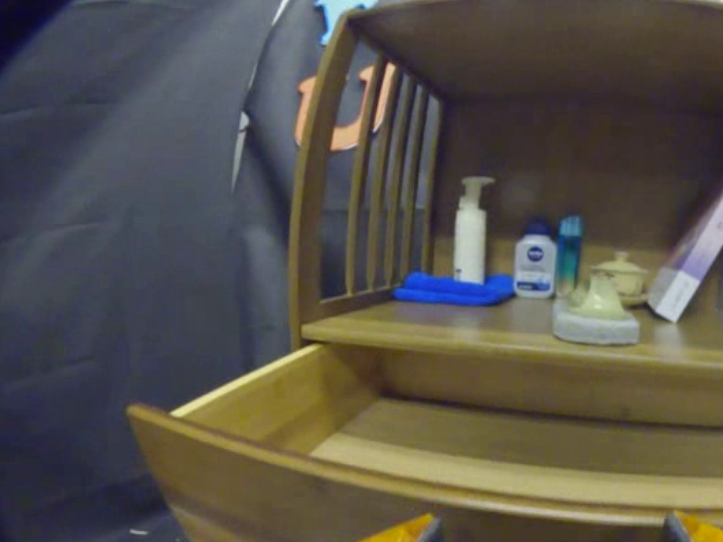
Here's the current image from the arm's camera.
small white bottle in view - yes
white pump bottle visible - yes
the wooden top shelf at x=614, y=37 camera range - 37.1 cm
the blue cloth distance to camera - 56.2 cm
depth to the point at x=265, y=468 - 17.9 cm
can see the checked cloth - no
